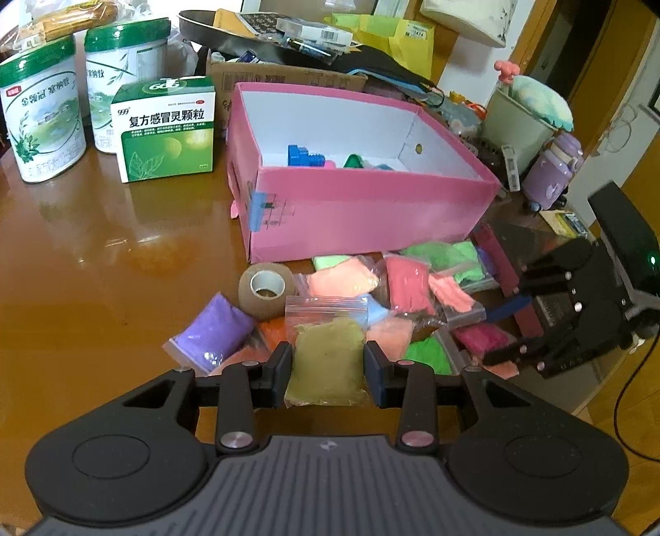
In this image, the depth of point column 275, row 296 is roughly 10.2in.
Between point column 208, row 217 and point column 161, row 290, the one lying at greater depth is point column 208, row 217.
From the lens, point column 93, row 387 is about 7.1in away.
